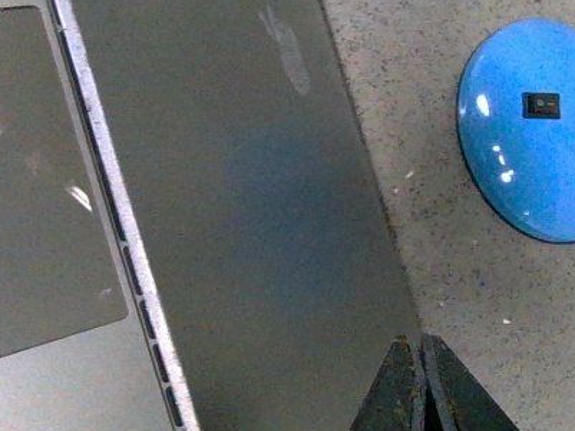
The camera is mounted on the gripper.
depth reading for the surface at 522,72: 31.3 centimetres
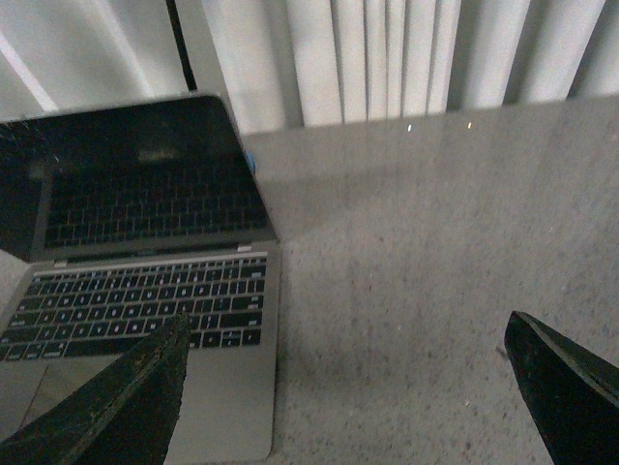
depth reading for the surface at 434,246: 40.2 centimetres
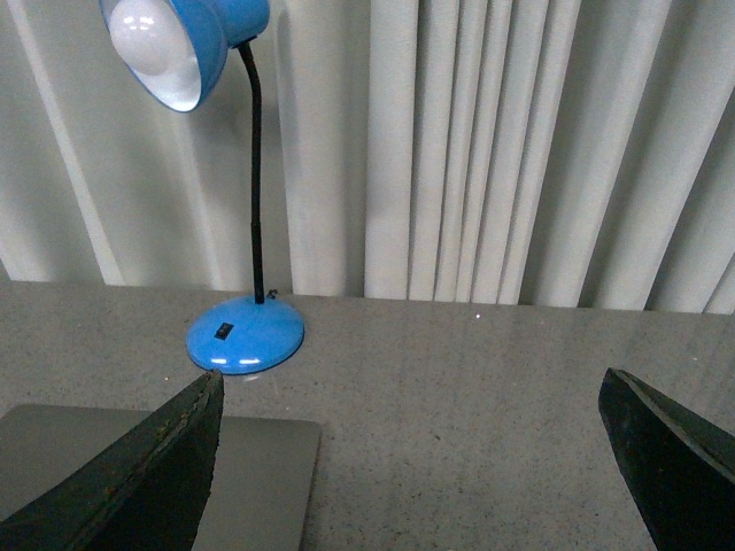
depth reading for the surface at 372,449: 41.5 centimetres
